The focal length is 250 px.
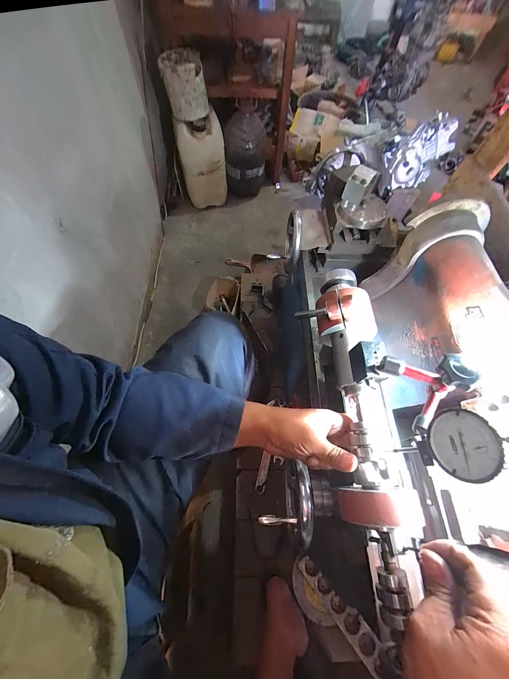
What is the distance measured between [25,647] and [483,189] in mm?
1098

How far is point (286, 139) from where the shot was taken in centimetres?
179.4

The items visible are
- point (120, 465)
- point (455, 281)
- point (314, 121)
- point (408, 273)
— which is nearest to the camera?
point (120, 465)

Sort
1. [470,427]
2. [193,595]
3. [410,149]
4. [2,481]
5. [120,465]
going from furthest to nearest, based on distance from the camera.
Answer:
1. [410,149]
2. [193,595]
3. [120,465]
4. [470,427]
5. [2,481]

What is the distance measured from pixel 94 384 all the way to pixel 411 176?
180.3 cm

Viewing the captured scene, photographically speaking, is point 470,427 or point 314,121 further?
point 314,121

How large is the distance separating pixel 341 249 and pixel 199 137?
1088 millimetres

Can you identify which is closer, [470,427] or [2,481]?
[2,481]

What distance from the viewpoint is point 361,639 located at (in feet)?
1.979

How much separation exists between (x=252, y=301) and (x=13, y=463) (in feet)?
3.332

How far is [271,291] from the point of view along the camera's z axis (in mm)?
1137

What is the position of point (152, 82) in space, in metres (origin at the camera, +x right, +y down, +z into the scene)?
(-0.474, -1.196, 1.167)

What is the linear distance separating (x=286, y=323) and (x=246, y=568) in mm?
832

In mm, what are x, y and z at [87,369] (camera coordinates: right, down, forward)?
(-210, 38, 316)

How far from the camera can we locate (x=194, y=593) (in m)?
0.633

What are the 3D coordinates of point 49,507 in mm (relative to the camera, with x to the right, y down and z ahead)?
(-173, 142, 212)

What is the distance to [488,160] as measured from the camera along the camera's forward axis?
66.9cm

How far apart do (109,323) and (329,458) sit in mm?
890

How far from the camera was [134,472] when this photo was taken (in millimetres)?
363

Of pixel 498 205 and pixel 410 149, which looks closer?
pixel 498 205

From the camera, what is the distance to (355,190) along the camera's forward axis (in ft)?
1.742

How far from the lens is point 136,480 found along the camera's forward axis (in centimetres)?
36.3

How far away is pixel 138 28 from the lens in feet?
2.897
